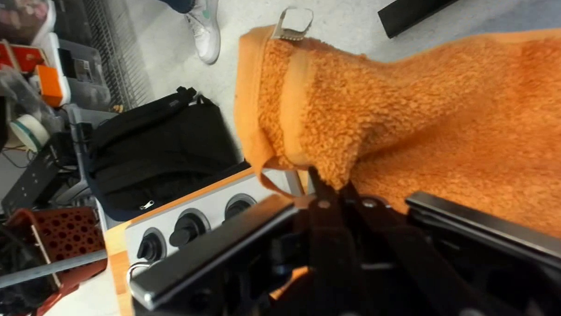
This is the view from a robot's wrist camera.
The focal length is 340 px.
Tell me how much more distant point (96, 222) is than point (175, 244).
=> 0.74 m farther.
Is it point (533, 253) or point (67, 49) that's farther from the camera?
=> That would be point (67, 49).
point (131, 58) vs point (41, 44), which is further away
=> Point (131, 58), it's more distant.
